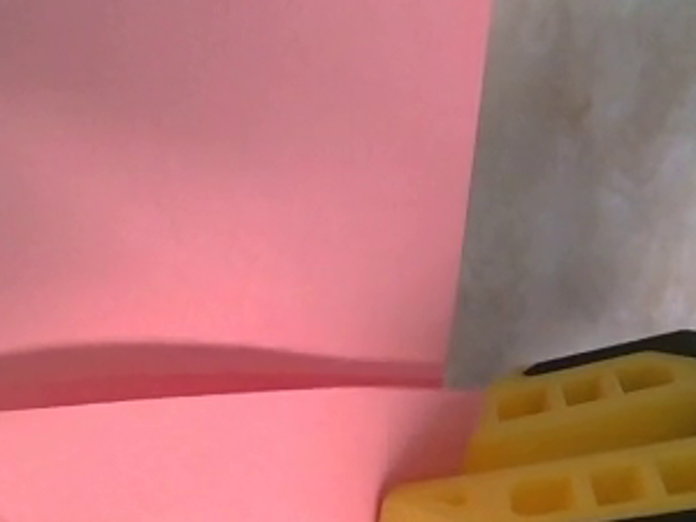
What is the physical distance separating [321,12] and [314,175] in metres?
0.028

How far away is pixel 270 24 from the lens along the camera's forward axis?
149mm

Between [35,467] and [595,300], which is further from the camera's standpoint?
[595,300]

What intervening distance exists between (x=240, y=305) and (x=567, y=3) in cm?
11.1

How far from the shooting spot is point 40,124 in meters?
0.125

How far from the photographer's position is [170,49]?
0.137 metres

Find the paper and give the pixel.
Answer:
(156, 40)

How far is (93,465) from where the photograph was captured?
0.142m

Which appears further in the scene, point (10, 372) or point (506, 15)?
point (506, 15)

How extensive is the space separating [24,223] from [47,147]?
11mm

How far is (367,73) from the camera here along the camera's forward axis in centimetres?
16.8

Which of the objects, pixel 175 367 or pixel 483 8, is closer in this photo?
pixel 175 367

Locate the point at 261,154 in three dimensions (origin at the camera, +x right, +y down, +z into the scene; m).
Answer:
(-0.014, -0.018, 0.154)

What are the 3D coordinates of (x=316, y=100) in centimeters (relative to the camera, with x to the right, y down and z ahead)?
(-0.5, -2.8, 16.0)

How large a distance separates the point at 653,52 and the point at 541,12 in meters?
0.057

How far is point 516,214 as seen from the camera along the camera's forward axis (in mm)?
213

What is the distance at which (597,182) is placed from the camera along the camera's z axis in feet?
0.782

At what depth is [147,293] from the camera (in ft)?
0.469
